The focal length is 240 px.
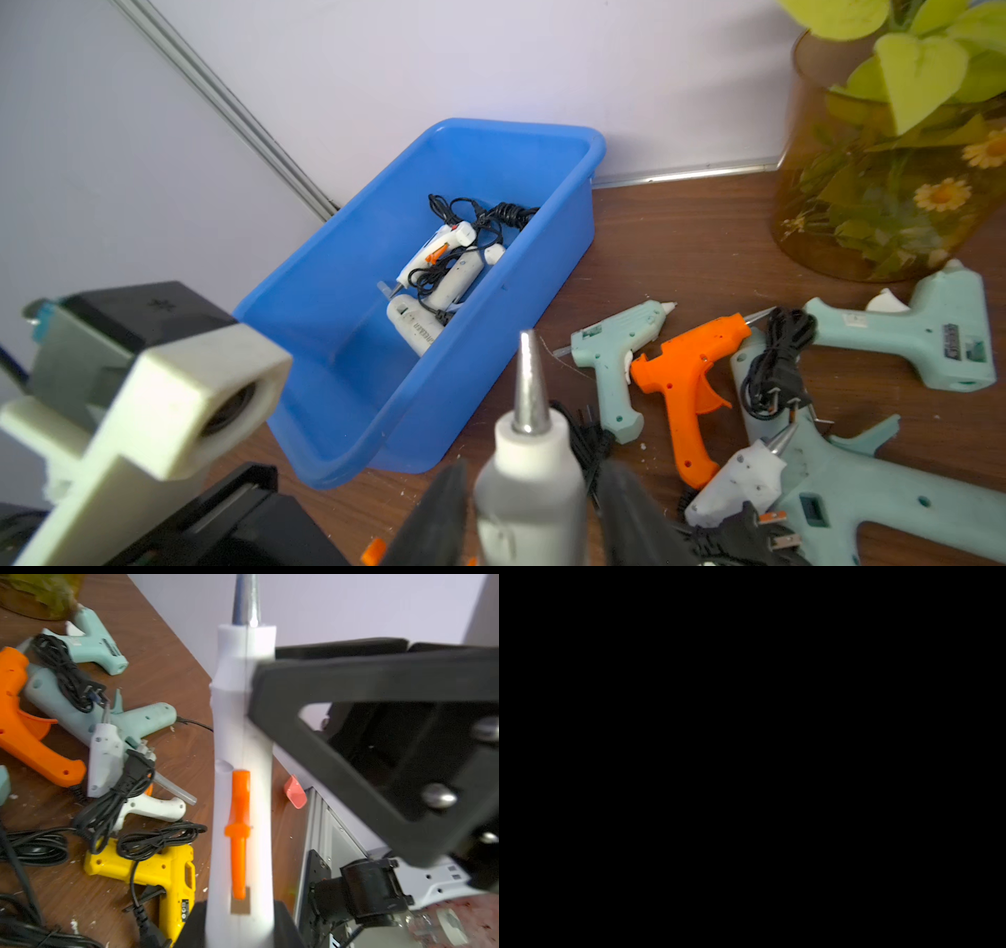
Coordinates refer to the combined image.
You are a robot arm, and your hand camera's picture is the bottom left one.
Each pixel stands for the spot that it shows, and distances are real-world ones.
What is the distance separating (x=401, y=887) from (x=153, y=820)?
351mm

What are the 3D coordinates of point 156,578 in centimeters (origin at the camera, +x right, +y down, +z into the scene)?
(-21.9, -39.8, 55.5)

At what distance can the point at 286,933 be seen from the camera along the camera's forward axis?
6.7 centimetres

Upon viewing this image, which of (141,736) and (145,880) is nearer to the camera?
(145,880)

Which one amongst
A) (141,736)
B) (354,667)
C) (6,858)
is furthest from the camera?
(141,736)

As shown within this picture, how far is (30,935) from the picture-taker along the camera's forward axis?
0.505 ft

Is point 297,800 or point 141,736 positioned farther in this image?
point 297,800

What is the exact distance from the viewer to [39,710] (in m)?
0.239

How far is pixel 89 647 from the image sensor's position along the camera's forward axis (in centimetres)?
29.7

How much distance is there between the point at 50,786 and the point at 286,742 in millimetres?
254

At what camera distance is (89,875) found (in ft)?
0.681

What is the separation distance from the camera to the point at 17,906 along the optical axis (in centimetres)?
16.0

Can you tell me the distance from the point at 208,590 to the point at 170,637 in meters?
0.129

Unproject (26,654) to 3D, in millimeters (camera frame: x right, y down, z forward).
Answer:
(-230, -103, 230)

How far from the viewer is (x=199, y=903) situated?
7.2cm

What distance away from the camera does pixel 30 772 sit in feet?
0.691

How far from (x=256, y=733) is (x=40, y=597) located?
14.92 inches
